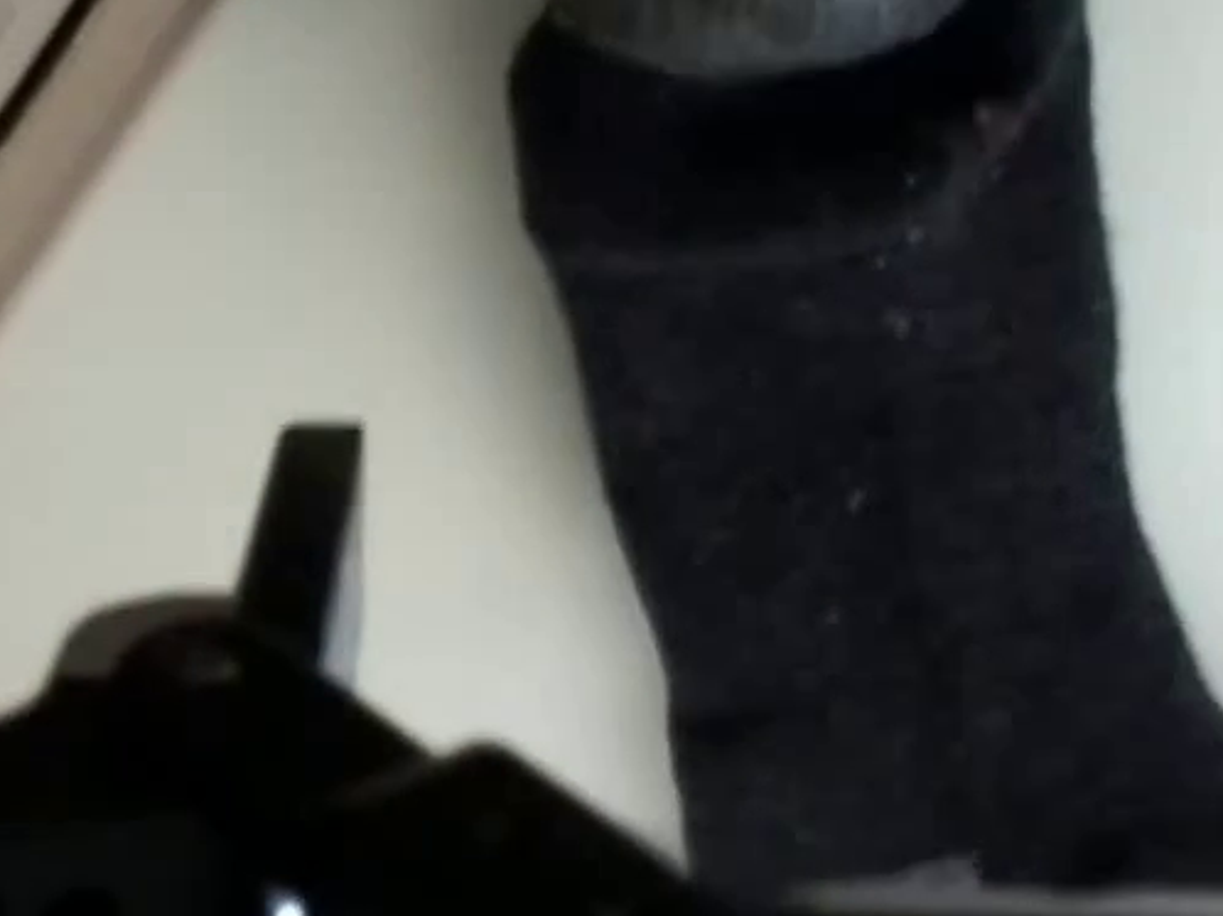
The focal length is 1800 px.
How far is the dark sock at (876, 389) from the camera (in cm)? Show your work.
True size ≈ 7.0 cm
Opposite edges: (597, 460), (1116, 329)
Size in the image = √((1116 − 597)² + (460 − 329)²) = 535 px
Depth = focal length × true size / size in the image = 1800 × 7.0 / 535 = 23.6 cm
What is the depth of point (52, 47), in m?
0.394
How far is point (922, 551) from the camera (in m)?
0.251
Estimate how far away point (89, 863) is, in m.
0.112
